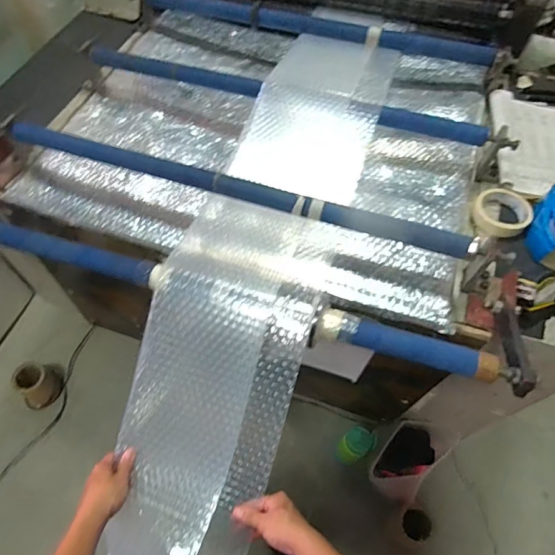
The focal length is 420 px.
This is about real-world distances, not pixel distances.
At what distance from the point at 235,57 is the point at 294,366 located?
2.807 ft

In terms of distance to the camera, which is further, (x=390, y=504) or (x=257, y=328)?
(x=390, y=504)

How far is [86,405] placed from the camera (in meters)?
1.321

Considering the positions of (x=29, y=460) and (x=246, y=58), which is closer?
(x=246, y=58)

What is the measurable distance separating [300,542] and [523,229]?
625 millimetres

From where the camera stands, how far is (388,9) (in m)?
1.026

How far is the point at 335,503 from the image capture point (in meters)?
1.211

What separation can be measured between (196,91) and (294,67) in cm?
25.0

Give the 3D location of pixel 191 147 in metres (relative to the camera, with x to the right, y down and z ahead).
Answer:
(-0.183, -0.271, 0.877)

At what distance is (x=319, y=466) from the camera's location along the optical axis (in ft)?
4.119

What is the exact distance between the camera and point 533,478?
133.1 cm

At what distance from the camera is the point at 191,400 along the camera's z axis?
0.594 m

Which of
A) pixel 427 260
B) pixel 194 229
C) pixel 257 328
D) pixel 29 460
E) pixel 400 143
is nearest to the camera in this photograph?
pixel 257 328

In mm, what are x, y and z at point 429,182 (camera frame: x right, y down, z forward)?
(286, -179, 821)

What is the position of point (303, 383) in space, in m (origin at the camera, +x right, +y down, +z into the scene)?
(0.076, 0.334, 1.305)

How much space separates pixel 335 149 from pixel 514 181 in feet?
1.173

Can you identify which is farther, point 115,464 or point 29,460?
point 29,460

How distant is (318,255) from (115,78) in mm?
671

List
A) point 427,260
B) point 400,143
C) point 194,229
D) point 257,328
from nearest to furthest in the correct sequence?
point 257,328, point 194,229, point 427,260, point 400,143

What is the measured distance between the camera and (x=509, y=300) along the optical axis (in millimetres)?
650

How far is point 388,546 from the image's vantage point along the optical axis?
1.130 metres

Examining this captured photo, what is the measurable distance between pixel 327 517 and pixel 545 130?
111.3 cm

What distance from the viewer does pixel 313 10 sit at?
103.4cm
